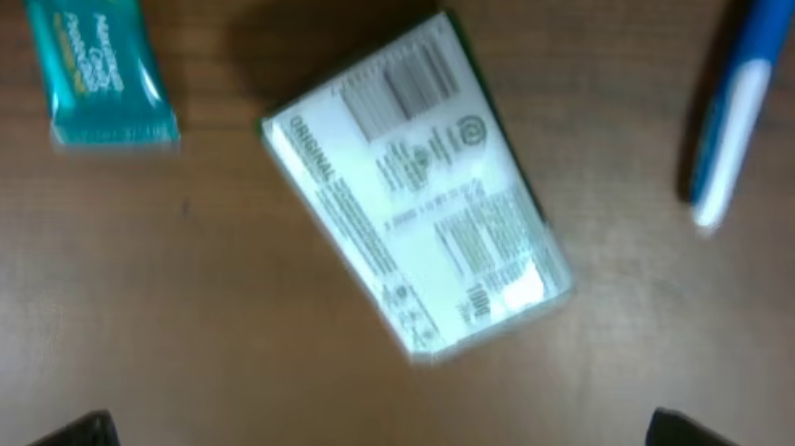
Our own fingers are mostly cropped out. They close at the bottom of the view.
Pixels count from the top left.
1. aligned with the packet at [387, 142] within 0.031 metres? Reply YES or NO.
NO
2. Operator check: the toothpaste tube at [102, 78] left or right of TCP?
left
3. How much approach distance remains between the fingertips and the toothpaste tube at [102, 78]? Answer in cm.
7.5 centimetres
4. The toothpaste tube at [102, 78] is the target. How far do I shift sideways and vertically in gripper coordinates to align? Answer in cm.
left: 7.3 centimetres, up: 5.5 centimetres
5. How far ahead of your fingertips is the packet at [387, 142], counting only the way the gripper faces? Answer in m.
0.057 metres
